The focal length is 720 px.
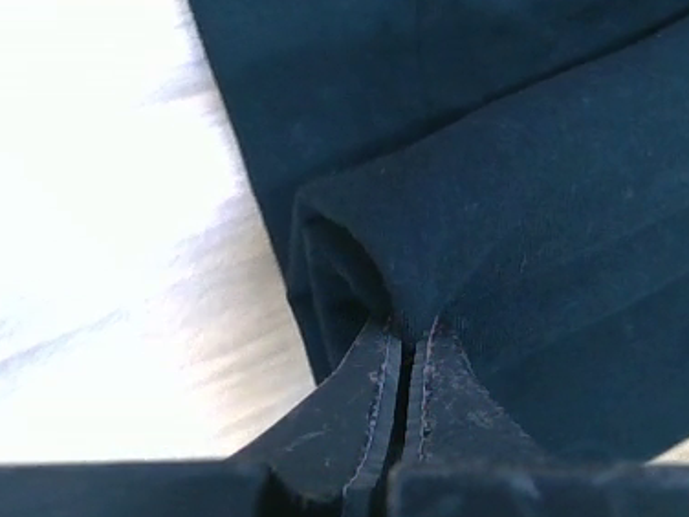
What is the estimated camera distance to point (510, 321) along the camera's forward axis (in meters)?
0.22

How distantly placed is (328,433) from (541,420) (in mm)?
173

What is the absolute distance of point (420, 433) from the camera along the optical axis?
3.31 inches

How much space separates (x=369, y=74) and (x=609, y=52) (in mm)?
85

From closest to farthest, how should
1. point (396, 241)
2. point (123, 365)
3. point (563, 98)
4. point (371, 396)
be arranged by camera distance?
point (371, 396) → point (396, 241) → point (563, 98) → point (123, 365)

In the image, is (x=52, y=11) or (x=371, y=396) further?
(x=52, y=11)

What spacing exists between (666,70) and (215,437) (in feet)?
0.61

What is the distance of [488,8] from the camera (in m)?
0.23

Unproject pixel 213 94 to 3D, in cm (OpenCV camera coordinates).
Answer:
(-3.9, -4.9, 22.3)

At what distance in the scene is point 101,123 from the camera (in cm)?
22.1

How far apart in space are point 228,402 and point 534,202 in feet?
0.39

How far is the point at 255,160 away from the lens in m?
0.22

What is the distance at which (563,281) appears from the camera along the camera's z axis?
0.22 meters

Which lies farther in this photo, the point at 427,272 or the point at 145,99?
the point at 145,99

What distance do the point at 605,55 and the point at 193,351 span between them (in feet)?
0.56

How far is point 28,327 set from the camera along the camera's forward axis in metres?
0.23

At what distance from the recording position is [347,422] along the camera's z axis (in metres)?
0.09

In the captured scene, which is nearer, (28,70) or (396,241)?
(396,241)

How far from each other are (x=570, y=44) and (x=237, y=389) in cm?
15.9

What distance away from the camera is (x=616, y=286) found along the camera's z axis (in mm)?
227

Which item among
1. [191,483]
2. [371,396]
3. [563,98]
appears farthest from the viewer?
[563,98]

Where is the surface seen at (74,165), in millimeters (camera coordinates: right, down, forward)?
(-78, -27, 222)

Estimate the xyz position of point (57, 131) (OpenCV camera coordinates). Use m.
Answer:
(-0.082, -0.037, 0.220)
